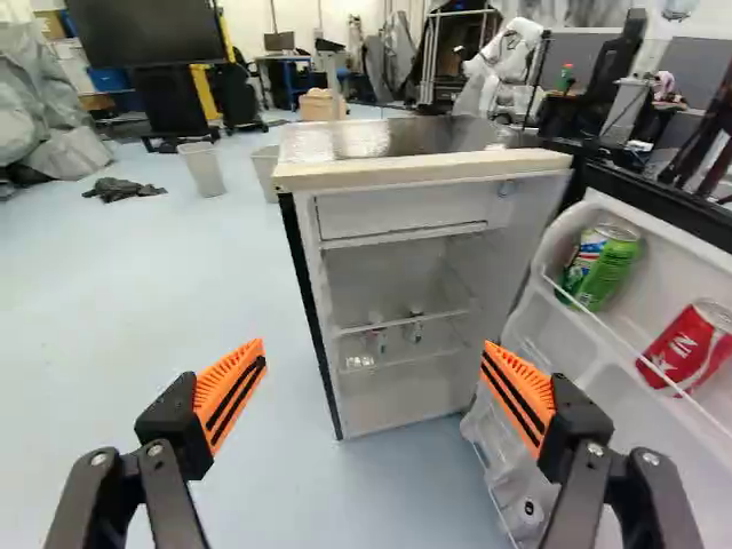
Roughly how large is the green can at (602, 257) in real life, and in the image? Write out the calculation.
Actual span ≈ 10.8 cm
Endpoints: (578, 301), (620, 226)
Span in pixels = sqrt((620 - 578)^2 + (301 - 226)^2) = 86 px
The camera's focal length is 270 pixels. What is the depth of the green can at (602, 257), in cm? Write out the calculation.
Depth = focal length * actual span / span in pixels = 270 * 10.8 / 86 = 33.9 cm
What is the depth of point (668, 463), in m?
0.10
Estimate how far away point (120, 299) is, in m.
1.31
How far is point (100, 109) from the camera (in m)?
4.47
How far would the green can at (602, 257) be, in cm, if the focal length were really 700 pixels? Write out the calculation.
Depth = focal length * actual span / span in pixels = 700 * 10.8 / 86 = 87.9 cm
